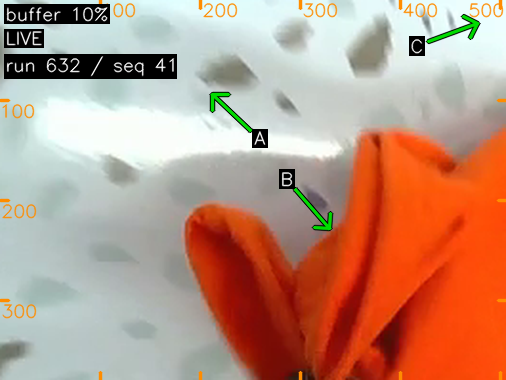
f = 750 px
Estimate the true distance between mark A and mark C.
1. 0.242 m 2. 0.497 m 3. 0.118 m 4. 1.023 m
3
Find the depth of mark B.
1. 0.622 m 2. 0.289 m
2
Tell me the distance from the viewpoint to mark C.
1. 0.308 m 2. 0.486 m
1
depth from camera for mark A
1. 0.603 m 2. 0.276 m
2
